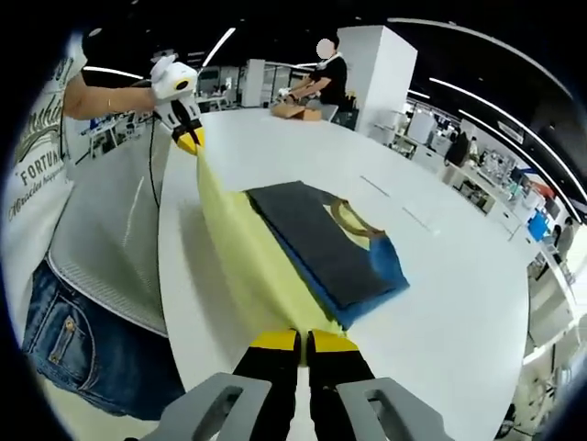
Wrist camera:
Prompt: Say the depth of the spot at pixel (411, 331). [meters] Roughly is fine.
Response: 0.22

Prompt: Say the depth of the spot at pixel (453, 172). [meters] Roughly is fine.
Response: 1.97

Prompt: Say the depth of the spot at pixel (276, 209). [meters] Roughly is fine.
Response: 0.36

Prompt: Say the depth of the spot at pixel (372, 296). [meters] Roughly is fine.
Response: 0.26

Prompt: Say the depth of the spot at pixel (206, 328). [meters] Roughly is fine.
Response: 0.19

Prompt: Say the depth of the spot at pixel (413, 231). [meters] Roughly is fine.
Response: 0.40

